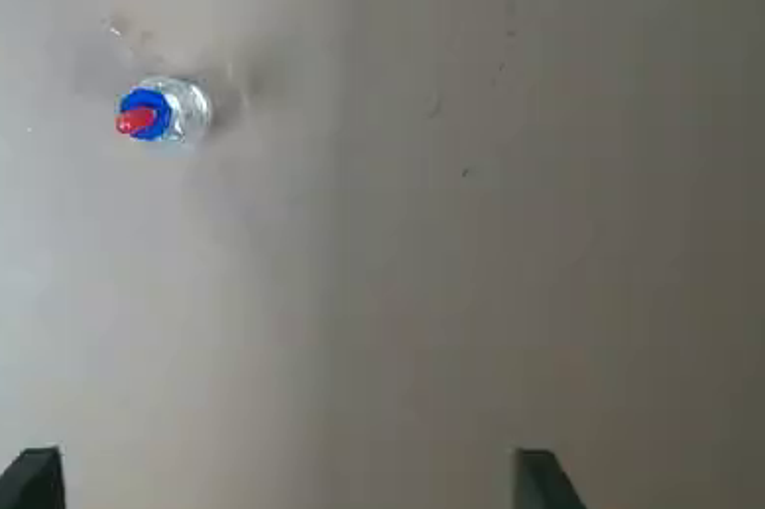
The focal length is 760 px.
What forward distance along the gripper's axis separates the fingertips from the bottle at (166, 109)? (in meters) 0.378 m.
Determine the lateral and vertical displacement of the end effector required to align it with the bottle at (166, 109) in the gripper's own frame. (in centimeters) Left by 11.0 cm; up by 6.8 cm.
